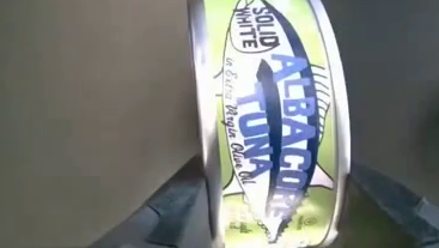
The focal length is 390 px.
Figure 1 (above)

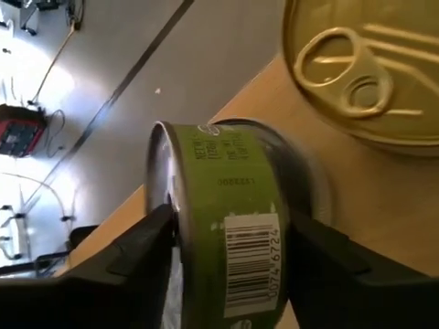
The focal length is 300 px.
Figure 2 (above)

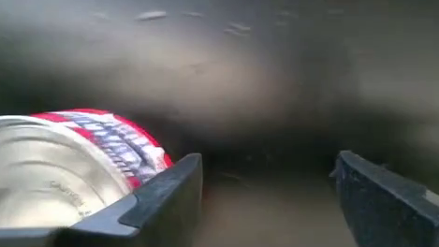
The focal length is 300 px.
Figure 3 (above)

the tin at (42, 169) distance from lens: 0.103 m
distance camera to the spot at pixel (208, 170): 0.128 m
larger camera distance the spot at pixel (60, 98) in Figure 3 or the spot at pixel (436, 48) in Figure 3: the spot at pixel (60, 98) in Figure 3
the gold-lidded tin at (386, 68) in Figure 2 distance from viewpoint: 0.091 m
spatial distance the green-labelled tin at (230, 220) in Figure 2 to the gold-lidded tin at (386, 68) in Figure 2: 0.064 m
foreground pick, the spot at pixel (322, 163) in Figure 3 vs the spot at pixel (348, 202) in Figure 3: the spot at pixel (348, 202) in Figure 3
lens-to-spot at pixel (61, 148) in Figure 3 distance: 0.100 m
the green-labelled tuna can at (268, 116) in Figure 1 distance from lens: 0.088 m
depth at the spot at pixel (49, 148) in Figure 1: 0.212 m
